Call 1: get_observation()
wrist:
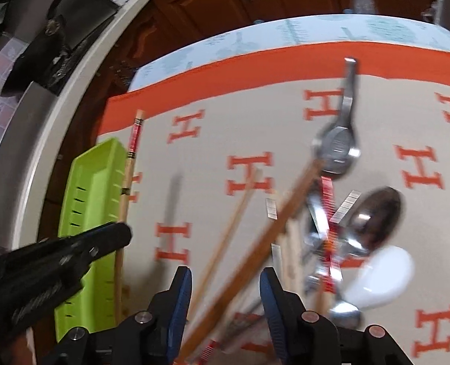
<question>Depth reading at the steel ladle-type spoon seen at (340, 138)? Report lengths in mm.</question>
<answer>193 millimetres</answer>
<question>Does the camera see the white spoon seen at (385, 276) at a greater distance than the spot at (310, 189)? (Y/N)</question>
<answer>N</answer>
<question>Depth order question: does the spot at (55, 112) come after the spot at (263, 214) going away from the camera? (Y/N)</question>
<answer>Y</answer>
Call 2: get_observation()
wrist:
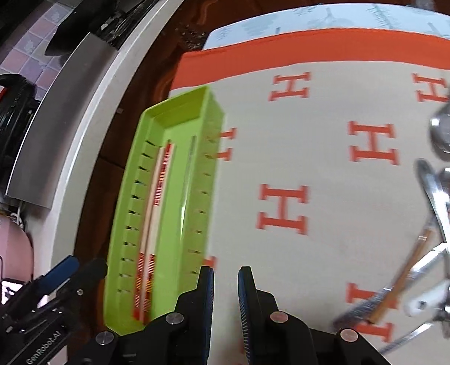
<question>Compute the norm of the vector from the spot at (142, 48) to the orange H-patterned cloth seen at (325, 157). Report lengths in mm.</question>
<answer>412 millimetres</answer>
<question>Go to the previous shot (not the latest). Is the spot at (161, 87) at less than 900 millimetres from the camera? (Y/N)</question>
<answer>Y</answer>
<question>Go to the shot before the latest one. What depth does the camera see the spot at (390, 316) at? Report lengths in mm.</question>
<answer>123 millimetres</answer>
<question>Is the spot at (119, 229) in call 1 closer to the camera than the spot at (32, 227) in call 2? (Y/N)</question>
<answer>Y</answer>
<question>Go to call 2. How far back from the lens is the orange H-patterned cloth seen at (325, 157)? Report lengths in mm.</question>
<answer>200 millimetres</answer>
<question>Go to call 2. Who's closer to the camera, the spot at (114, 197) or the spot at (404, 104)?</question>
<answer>the spot at (404, 104)</answer>
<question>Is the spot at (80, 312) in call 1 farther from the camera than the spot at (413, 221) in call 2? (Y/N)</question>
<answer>Y</answer>
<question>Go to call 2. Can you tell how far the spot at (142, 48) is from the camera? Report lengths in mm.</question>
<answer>389 millimetres</answer>
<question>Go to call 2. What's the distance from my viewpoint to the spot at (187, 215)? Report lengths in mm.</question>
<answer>206 millimetres</answer>
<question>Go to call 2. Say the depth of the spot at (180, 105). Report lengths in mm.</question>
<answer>293 millimetres</answer>
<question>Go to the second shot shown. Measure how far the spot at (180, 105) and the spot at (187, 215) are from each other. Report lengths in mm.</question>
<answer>163 millimetres</answer>
